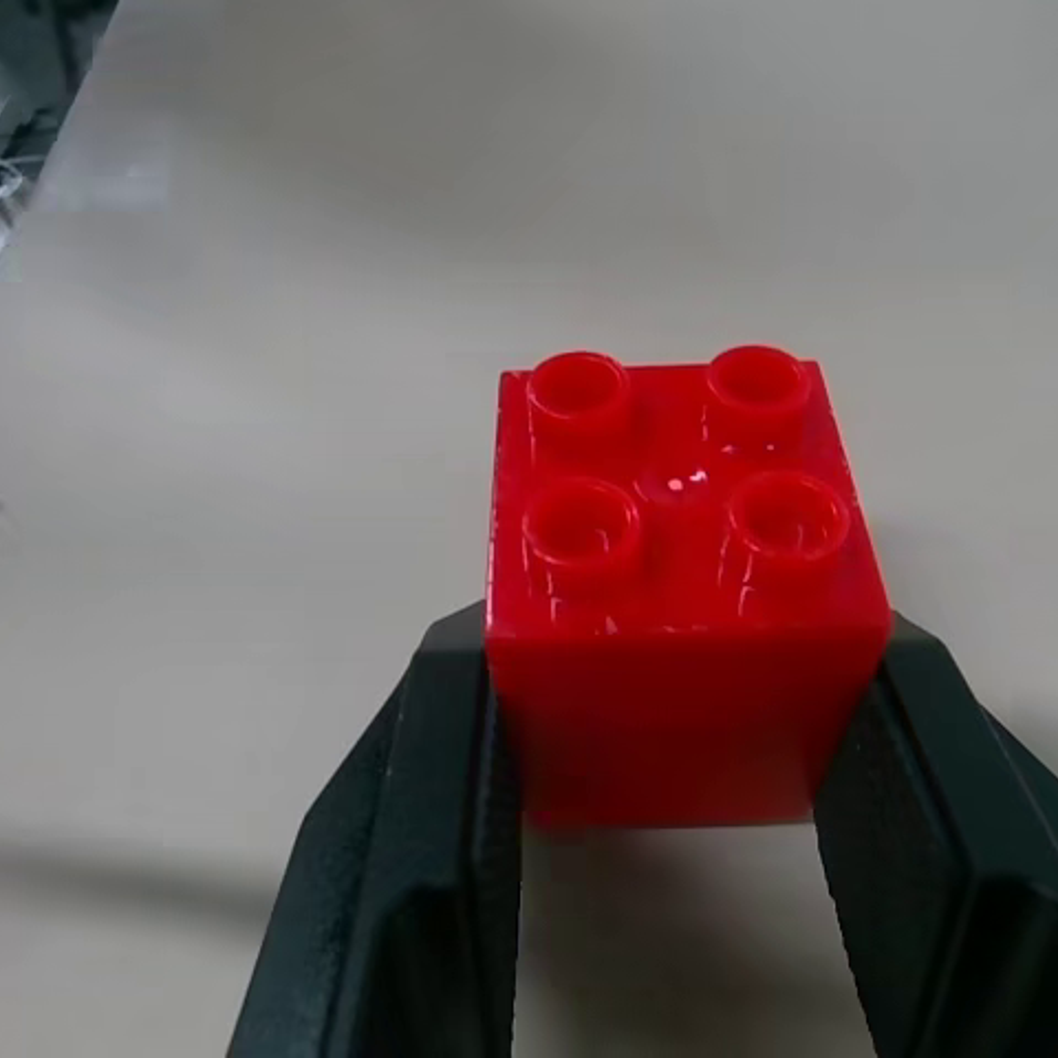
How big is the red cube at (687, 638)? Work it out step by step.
True span ≈ 4.4 cm
Edge pixels: (680, 366), (693, 822)
Span in pixels = sqrt((693 - 680)^2 + (822 - 366)^2) = 456 px
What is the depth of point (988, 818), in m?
0.061
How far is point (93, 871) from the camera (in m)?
0.095
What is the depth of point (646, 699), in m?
0.072
